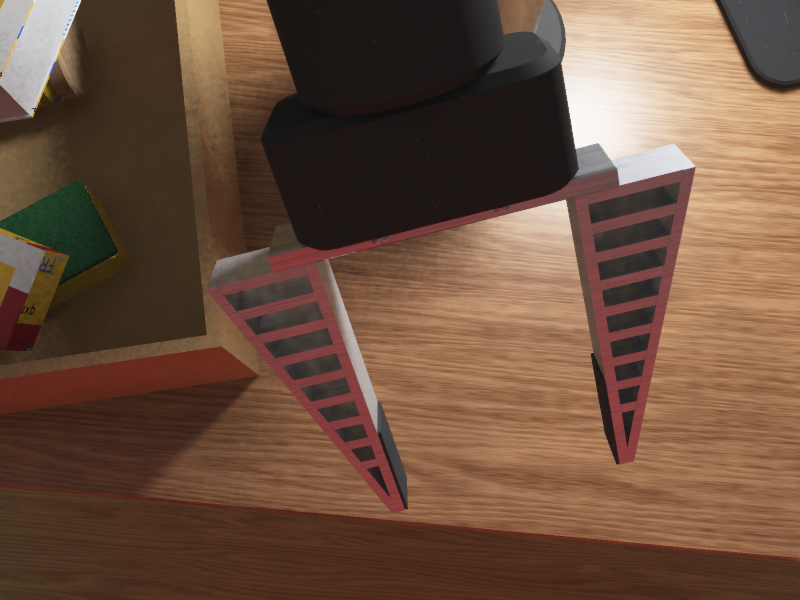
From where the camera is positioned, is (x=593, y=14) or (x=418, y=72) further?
(x=593, y=14)

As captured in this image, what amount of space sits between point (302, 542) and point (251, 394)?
0.924 metres

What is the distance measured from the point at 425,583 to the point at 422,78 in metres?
1.328

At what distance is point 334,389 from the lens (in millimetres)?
260

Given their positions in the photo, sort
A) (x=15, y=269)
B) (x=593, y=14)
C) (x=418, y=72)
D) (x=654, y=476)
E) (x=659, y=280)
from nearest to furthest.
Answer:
(x=418, y=72) → (x=659, y=280) → (x=15, y=269) → (x=654, y=476) → (x=593, y=14)

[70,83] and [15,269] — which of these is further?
[70,83]

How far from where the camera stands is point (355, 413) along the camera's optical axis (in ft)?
0.859

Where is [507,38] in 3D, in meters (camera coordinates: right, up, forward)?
(0.030, 0.072, 0.222)

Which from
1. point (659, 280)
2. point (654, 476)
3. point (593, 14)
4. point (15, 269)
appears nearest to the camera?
point (659, 280)

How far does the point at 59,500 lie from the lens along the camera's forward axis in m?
1.437

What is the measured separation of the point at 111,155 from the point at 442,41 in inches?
18.93

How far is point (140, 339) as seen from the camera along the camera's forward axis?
575 millimetres

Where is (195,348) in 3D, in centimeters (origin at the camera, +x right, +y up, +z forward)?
(-11.5, -2.7, 45.4)

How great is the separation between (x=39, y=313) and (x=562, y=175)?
1.400ft

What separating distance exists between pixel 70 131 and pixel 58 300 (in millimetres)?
134

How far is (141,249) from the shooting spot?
0.590 meters

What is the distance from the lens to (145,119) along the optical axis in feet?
2.013

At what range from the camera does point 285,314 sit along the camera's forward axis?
0.250 metres

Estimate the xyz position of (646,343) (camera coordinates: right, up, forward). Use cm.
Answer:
(7.6, -1.3, 25.0)

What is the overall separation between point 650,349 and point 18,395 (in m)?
0.410

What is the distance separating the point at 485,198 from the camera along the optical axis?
0.211m

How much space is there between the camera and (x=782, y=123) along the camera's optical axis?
611 millimetres

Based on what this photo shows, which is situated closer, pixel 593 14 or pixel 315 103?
pixel 315 103
